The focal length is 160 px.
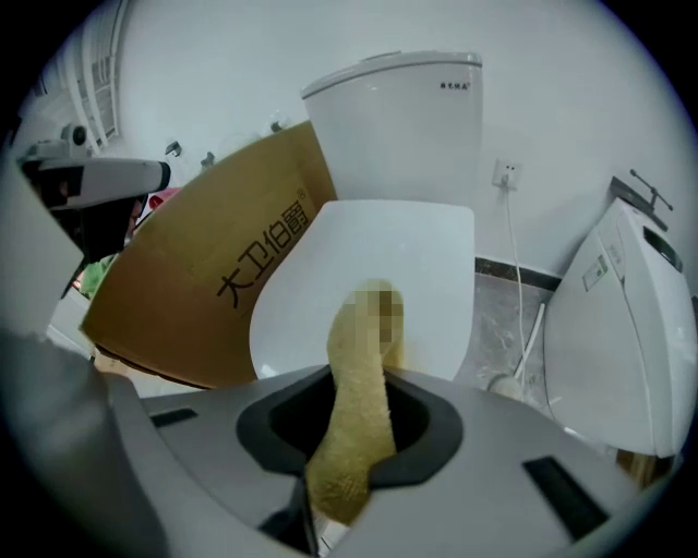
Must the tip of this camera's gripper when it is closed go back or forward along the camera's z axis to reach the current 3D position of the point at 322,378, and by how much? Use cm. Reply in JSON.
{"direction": "back", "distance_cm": 2.3}

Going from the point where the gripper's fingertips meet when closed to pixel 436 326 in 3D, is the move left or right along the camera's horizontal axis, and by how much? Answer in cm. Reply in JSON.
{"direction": "right", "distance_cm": 12.2}

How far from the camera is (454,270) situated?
22.9 centimetres

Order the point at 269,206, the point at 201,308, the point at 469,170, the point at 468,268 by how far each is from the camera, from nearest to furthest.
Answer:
1. the point at 468,268
2. the point at 469,170
3. the point at 201,308
4. the point at 269,206

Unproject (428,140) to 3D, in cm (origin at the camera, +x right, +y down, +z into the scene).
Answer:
(14.9, -27.2, 24.2)

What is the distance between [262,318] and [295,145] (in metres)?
0.484

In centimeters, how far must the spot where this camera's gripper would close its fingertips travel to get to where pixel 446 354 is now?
15.2

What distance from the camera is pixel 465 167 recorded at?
250 mm

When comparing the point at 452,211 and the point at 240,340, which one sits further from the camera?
the point at 240,340

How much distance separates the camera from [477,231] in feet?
1.744

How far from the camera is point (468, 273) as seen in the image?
0.720 feet

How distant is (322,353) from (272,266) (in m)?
0.320

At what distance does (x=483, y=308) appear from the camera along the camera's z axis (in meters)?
0.588

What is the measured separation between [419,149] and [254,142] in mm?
375

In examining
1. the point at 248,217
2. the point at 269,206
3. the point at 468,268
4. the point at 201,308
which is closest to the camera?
the point at 468,268

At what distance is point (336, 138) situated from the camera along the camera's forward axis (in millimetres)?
314

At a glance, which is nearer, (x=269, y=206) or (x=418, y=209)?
(x=418, y=209)

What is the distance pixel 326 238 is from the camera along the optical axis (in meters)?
0.357

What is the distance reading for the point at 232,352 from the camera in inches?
14.50

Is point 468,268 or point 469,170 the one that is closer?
point 468,268

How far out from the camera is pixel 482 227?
50.8cm

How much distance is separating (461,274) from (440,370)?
0.467ft

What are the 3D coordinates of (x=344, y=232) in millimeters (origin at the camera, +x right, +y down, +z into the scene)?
(-14, -104, 347)

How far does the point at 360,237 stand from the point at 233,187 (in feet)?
1.013

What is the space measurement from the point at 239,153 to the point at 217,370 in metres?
0.533

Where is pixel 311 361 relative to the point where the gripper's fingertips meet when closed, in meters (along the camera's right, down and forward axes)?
(-0.051, 0.066, 0.120)

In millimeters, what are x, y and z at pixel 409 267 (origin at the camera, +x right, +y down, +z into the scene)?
(95, -22, 257)
